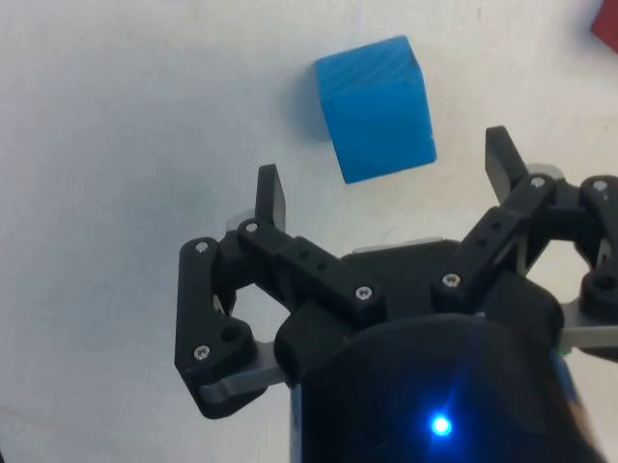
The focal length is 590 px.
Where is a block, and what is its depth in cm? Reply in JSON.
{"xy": [372, 94], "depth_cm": 26.9}
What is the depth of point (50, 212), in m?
0.374
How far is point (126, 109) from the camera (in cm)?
33.2
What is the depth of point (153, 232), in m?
0.386
